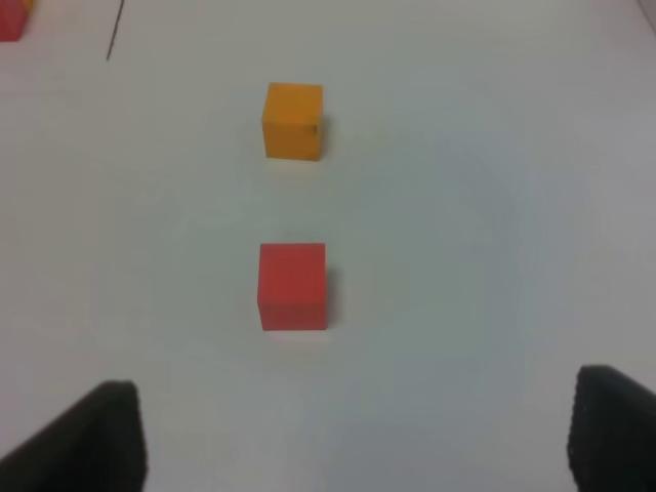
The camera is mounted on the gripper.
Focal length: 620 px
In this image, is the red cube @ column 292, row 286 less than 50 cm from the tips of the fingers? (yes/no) Yes
